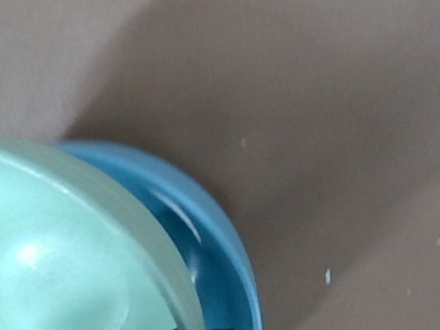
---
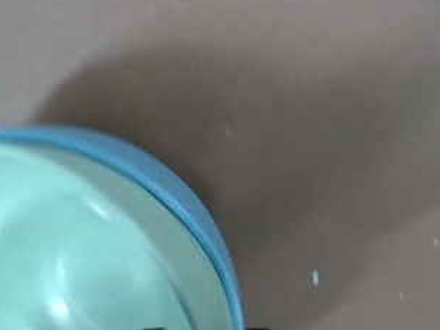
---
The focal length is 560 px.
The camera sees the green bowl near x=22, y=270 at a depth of 20.4 centimeters.
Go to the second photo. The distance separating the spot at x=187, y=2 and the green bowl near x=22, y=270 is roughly 11.2 centimeters.
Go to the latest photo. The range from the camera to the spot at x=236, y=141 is 20.5 centimeters.
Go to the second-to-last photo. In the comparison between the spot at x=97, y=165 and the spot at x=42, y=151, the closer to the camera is the spot at x=42, y=151.
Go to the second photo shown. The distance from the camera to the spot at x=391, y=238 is 20.8 centimeters.
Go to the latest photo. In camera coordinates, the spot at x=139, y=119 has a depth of 20.7 centimeters.
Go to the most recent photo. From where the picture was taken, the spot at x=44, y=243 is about 20.4 centimeters away.
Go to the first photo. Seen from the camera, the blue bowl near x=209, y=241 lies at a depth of 20.5 centimeters.
